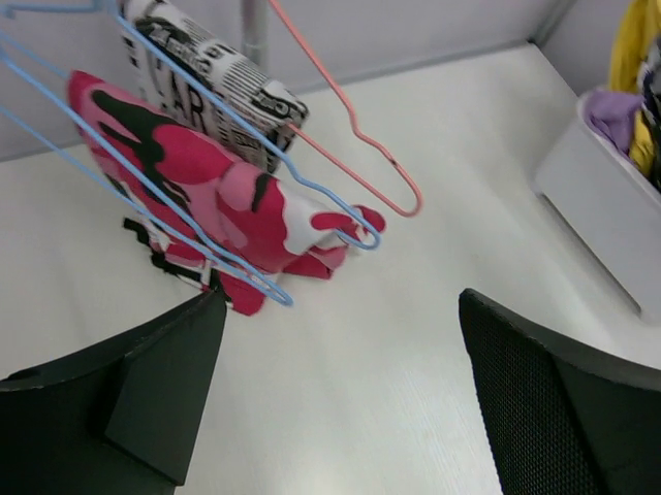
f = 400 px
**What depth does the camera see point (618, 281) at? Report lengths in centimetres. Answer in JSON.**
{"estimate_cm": 59.2}

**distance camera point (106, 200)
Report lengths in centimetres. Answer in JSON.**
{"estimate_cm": 56.4}

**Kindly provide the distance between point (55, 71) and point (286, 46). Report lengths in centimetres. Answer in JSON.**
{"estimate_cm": 31.5}

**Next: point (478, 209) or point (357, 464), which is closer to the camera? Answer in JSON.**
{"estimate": "point (357, 464)"}

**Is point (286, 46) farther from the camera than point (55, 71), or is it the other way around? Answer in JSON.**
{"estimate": "point (286, 46)"}

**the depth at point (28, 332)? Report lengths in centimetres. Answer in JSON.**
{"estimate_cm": 48.0}

